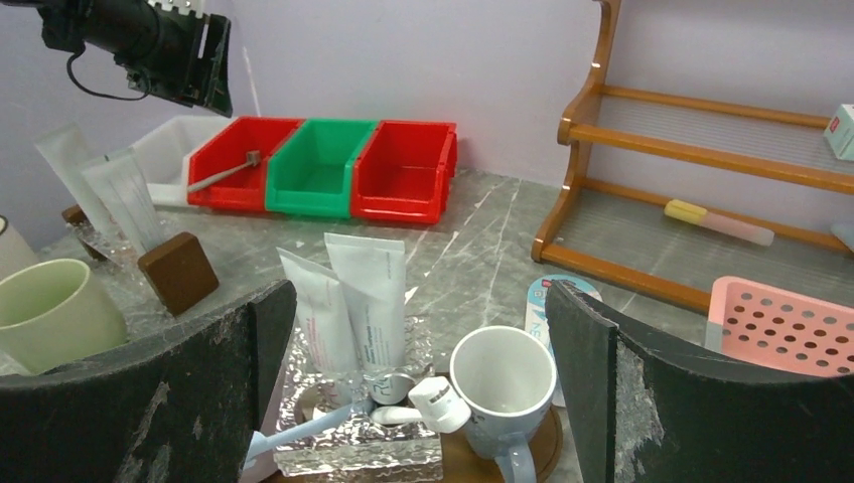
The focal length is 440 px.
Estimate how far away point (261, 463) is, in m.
0.31
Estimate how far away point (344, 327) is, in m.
0.28
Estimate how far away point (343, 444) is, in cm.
26.0
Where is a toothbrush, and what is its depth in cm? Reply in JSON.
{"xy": [680, 210], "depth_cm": 54.1}
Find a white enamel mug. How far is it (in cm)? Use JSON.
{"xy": [19, 257], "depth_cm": 46.7}
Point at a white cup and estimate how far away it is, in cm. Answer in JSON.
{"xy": [503, 362], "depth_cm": 32.2}
